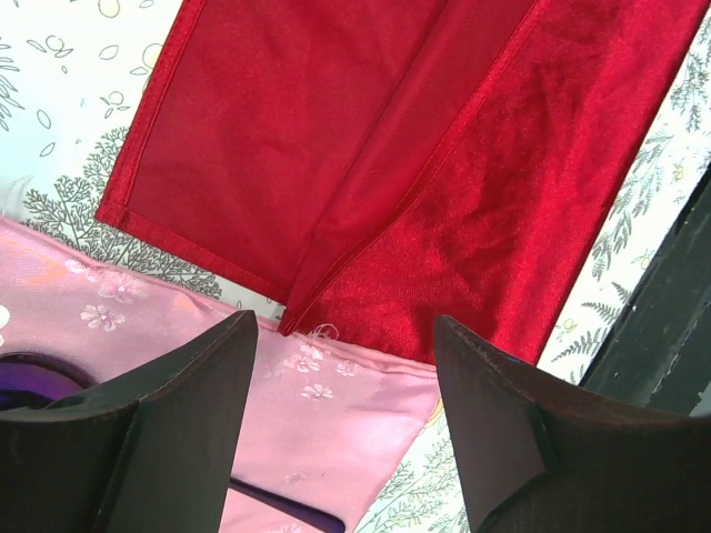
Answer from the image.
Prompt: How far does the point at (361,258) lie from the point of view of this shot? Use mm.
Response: around 234 mm

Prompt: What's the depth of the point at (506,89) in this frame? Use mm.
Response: around 238 mm

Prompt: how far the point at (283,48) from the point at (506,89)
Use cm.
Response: around 12.3 cm

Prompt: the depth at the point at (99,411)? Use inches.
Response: around 2.5 in

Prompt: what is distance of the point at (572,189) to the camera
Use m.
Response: around 0.266 m

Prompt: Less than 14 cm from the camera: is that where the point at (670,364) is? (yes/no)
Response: no

